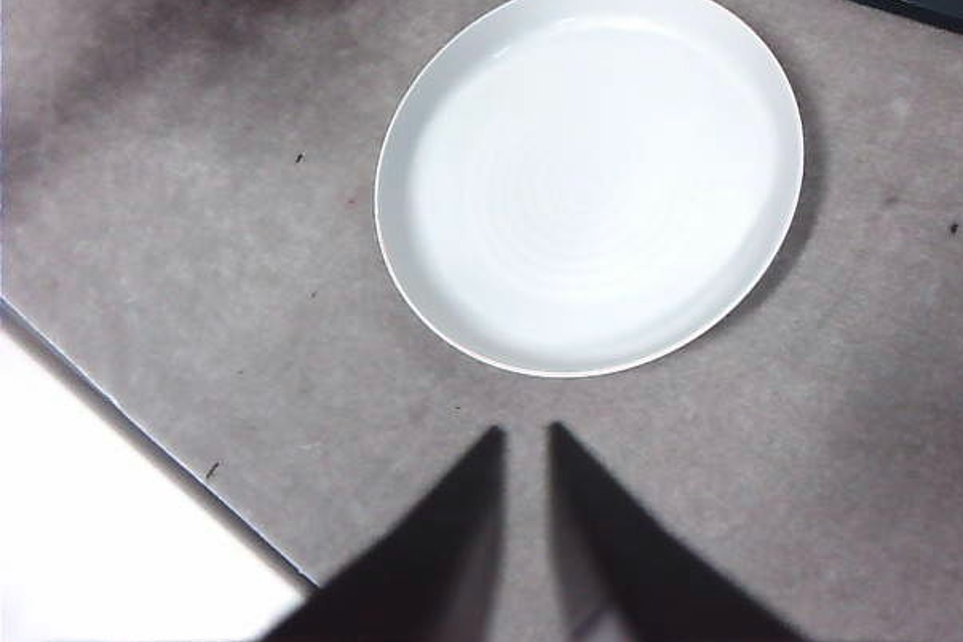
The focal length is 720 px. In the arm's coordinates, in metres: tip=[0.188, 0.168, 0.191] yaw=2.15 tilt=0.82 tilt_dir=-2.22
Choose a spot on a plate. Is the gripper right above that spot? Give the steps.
Plate: pixel (590, 174)
Spot straight below the gripper: (674, 516)
Error right in the image ≈ -0.025 m
Error up in the image ≈ 0.146 m
Image right, in the arm's axes = (cos(yaw), sin(yaw)) = (cos(2.15), sin(2.15)) = (-0.547, 0.837)
Image up, in the arm's axes = (-sin(yaw), cos(yaw)) = (-0.837, -0.547)
Move = error right × image right + error up × image up = -0.025 × (-0.547, 0.837) + 0.146 × (-0.837, -0.547) = (-0.109, -0.101) m
Target = tip + move = (0.188, 0.168) + (-0.109, -0.101) = (0.079, 0.067) m
Distance to move = √((-0.109)² + (-0.101)²) = 0.149 m
Lined up (within 0.02 m)? 0.149 ≥ 0.02, so no
